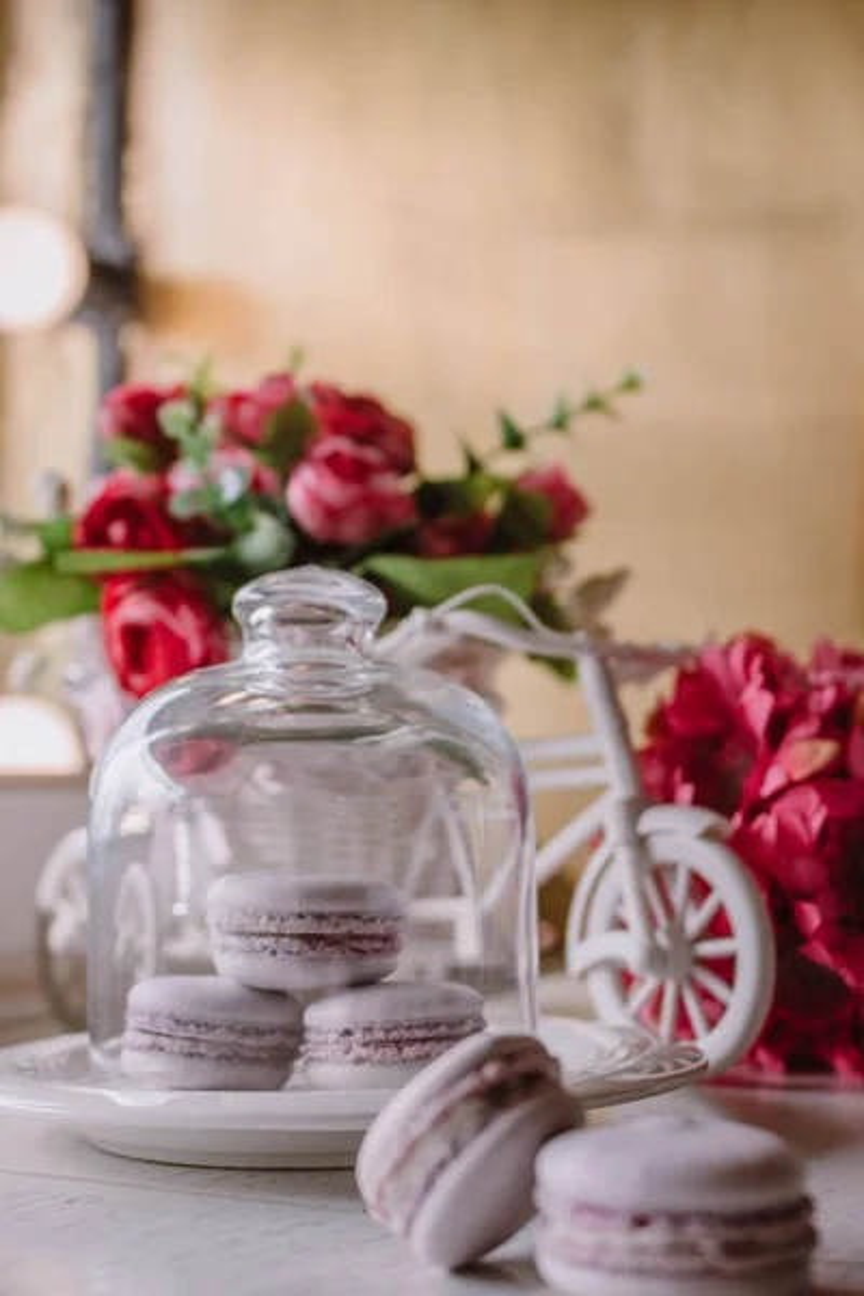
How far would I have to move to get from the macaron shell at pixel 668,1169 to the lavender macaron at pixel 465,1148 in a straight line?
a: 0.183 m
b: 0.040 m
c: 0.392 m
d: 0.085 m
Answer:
b
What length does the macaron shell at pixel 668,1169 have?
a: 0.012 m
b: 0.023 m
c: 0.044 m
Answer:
c
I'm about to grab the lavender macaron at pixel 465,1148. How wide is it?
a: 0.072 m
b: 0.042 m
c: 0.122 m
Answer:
b
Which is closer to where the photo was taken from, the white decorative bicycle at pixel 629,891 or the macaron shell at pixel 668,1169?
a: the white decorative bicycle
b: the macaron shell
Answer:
b
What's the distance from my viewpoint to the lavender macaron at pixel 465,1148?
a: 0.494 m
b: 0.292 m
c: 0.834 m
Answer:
a
